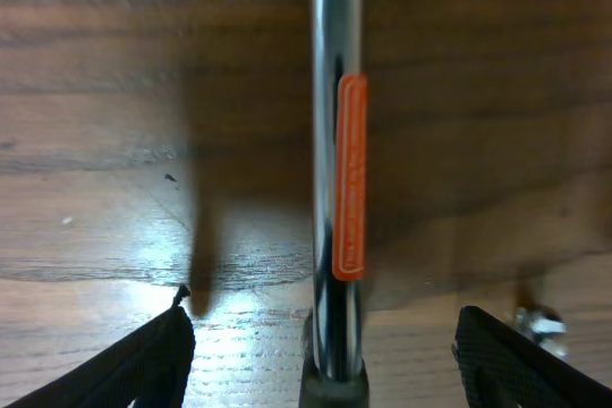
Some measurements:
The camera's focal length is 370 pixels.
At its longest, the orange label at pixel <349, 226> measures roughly 3.5 cm.
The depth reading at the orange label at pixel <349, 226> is 6.3 cm.
